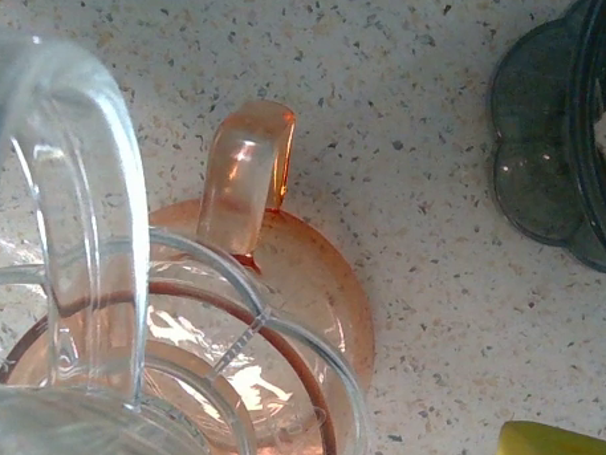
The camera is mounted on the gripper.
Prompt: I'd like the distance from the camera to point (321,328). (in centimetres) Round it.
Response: approximately 19 centimetres

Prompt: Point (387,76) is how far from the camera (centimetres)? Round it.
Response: approximately 18 centimetres

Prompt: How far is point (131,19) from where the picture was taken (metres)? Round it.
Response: approximately 0.18 metres

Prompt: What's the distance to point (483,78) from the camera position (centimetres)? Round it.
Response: approximately 18 centimetres

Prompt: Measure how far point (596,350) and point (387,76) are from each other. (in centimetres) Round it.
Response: approximately 13 centimetres

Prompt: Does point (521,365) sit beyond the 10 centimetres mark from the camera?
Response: yes

